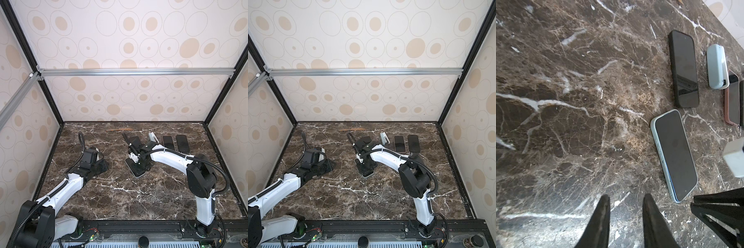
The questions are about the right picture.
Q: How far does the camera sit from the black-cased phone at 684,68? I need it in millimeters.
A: Looking through the camera, the black-cased phone at 684,68 is about 286 mm away.
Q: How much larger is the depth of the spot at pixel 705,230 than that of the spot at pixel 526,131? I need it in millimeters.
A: How much farther the spot at pixel 705,230 is than the spot at pixel 526,131 from the camera: 143 mm.
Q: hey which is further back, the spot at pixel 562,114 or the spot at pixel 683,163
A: Of the two, the spot at pixel 562,114 and the spot at pixel 683,163, the farther is the spot at pixel 683,163.
